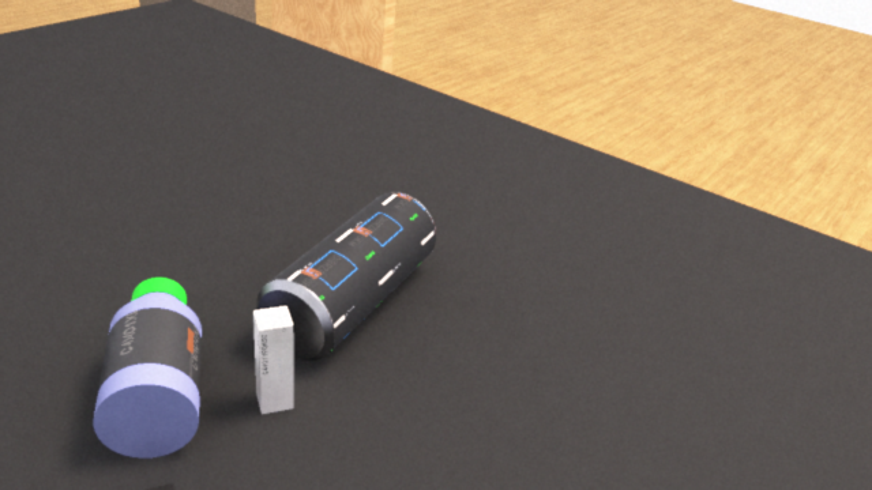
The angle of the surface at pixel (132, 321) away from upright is 69 deg.
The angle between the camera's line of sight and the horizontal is 32 deg.
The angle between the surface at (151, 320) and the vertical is 87 deg.
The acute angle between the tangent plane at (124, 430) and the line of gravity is 0 deg.
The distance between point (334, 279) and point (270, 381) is 0.069 metres.
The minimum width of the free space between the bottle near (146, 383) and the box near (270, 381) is 0.028 metres.
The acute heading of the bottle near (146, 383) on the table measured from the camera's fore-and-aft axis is 16 deg.
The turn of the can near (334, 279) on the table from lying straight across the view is 63 deg.
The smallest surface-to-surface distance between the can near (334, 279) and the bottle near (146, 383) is 0.033 metres.
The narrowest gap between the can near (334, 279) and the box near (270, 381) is 0.021 metres.
